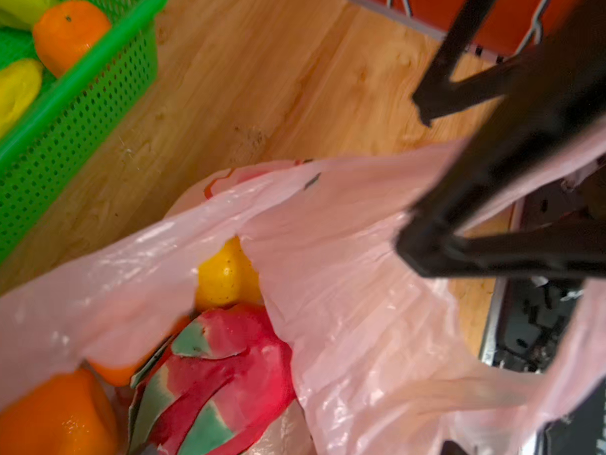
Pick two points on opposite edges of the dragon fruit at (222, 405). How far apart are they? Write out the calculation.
True size ≈ 7.6 cm
Edges: (168, 347), (255, 441)
Apparent size = √((255 - 168)² + (441 - 347)²) = 128 px
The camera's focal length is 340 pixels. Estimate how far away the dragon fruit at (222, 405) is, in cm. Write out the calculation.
Depth = focal length × true size / apparent size = 340 × 7.6 / 128 = 20.2 cm
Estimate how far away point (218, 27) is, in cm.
40.8
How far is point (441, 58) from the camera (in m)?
0.117
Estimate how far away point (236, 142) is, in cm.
35.6
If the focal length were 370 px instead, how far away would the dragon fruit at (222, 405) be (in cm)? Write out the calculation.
Depth = focal length × true size / apparent size = 370 × 7.6 / 128 = 22.0 cm
